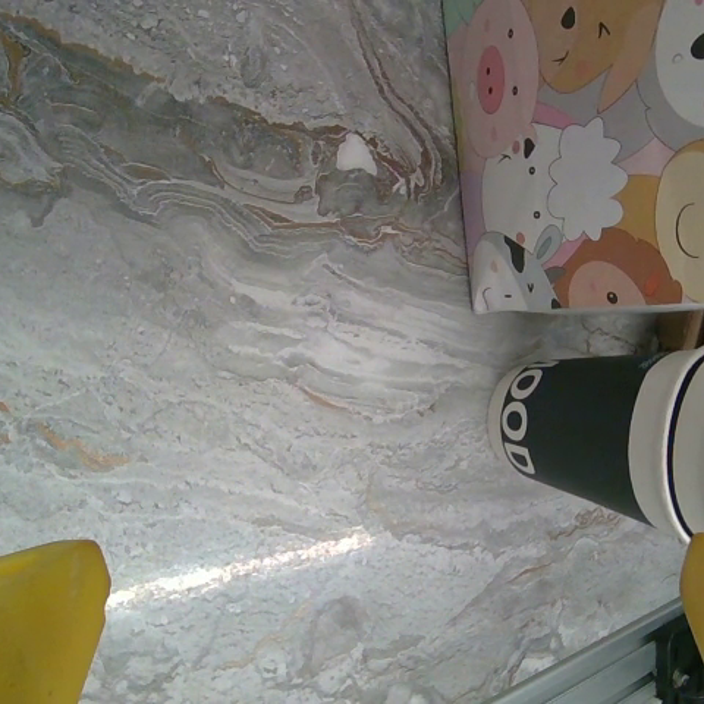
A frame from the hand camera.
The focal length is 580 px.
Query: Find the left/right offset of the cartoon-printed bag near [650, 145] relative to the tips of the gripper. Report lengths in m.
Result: right: 0.089
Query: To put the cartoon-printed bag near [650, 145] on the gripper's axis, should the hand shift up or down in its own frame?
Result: up
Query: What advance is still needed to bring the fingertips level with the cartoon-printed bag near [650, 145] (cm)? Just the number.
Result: 14.0
